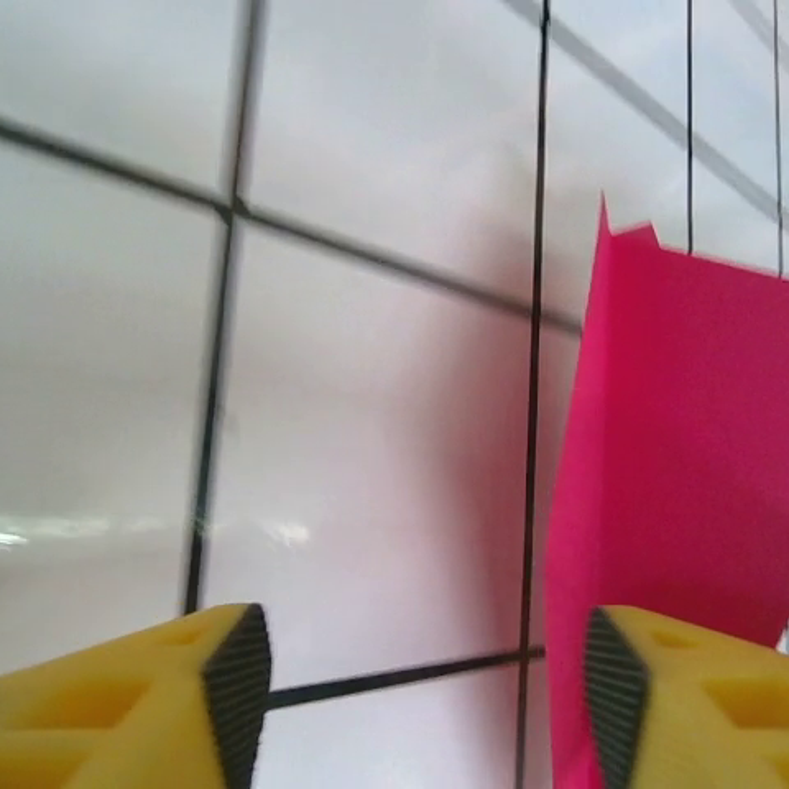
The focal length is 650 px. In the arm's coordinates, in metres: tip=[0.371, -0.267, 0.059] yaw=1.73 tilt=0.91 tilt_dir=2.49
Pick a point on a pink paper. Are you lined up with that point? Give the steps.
Pink paper: pixel (737, 390)
Where the gripper would land if lowered straight down: (250, 588)
Gap right in the picture ≈ 0.093 m
Gap up in the picture ≈ 0.043 m
Picture right, in the arm's axes = (cos(yaw), sin(yaw)) = (cos(1.73), sin(1.73)) = (-0.159, 0.987)
Picture up, in the arm's axes = (-sin(yaw), cos(yaw)) = (-0.987, -0.159)
Move = gap right × picture right + gap up × picture up = 0.093 × (-0.159, 0.987) + 0.043 × (-0.987, -0.159) = (-0.057, 0.085) m
Target = tip + move = (0.371, -0.267) + (-0.057, 0.085) = (0.314, -0.182) m
Length of the move = √((-0.057)² + 0.085²) = 0.102 m
Lined up (within 0.02 m)? 0.102 ≥ 0.02, so no
